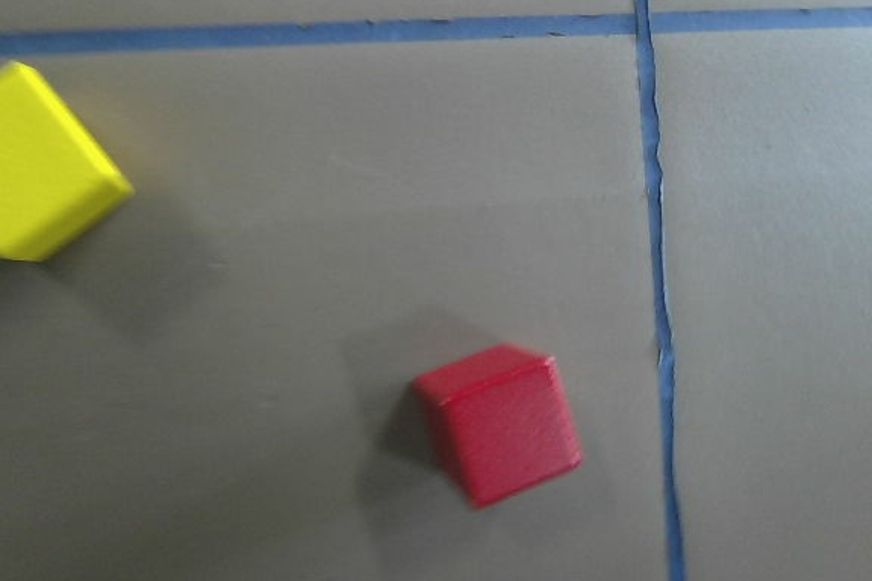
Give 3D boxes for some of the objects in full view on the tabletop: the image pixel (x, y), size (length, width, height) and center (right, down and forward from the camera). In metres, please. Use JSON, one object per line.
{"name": "red cube", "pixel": [500, 416], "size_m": [0.053, 0.052, 0.049], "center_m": [0.023, 0.055, 0.306]}

